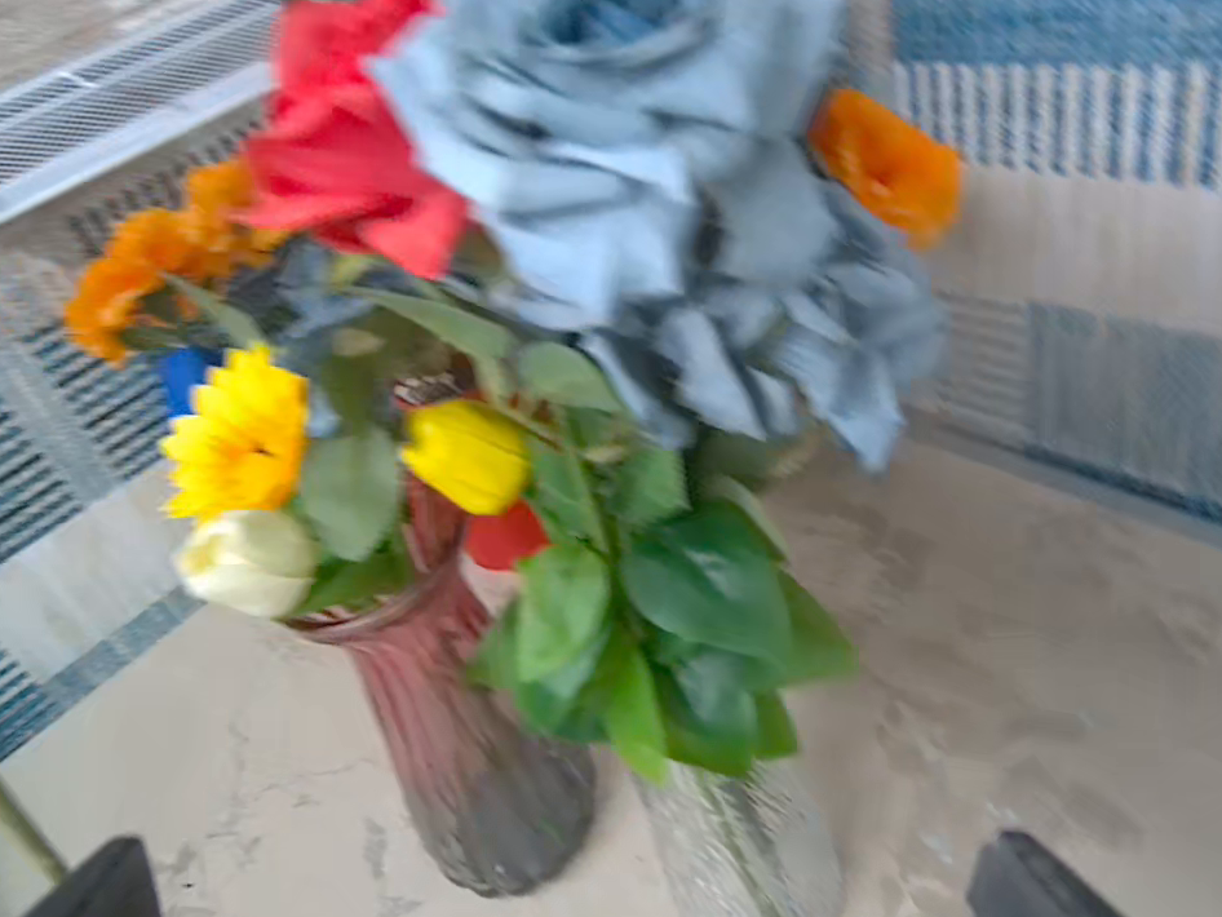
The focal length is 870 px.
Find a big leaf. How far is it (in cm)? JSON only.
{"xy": [704, 589], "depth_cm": 27.5}
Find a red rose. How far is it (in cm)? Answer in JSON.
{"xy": [342, 186], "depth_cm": 20.1}
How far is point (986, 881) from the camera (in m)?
0.095
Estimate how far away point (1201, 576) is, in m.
0.498
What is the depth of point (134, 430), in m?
0.763
